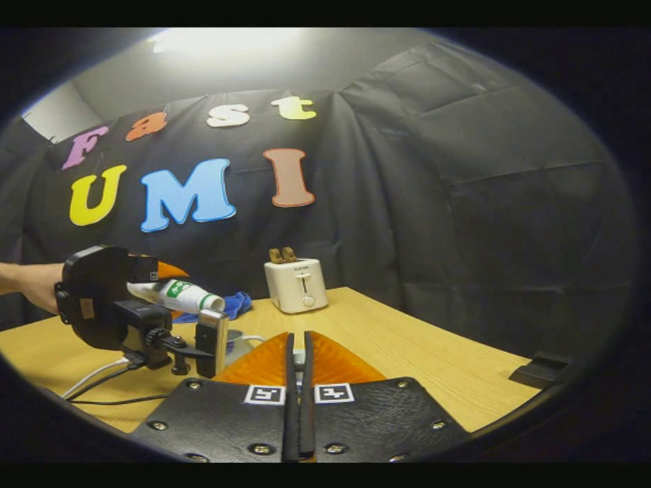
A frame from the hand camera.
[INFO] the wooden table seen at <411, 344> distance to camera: 11.7 in
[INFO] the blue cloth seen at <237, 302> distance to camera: 23.5 in
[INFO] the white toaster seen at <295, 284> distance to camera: 21.3 in
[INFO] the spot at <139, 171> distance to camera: 25.0 in
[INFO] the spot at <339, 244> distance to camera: 32.3 in
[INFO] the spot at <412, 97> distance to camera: 23.7 in
